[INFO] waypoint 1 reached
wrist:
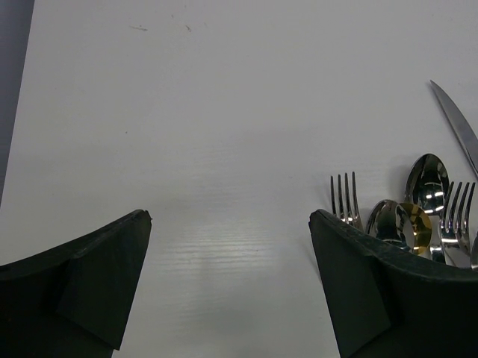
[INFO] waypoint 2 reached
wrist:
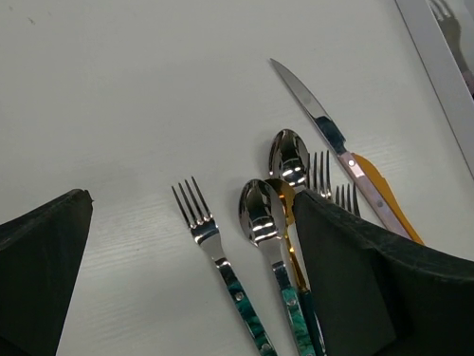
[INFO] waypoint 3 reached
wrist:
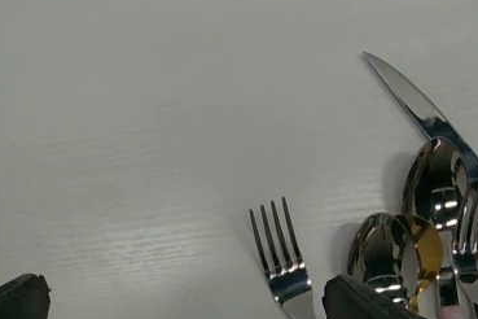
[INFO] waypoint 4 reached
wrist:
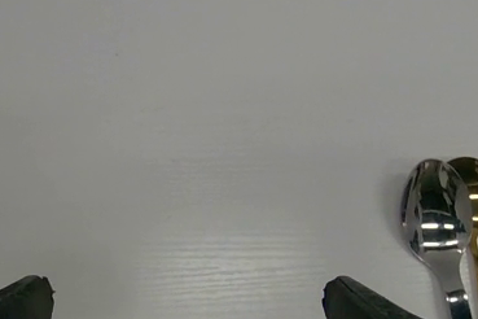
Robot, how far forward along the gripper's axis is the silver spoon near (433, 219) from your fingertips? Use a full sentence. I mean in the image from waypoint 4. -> In the gripper's forward direction, the gap from the tips to the silver spoon near (433, 219) measures 0.101 meters.
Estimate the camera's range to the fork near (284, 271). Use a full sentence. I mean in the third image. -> From where the picture was taken, the fork near (284, 271) is about 0.293 meters away.
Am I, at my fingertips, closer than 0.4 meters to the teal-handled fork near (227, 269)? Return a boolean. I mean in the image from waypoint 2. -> true
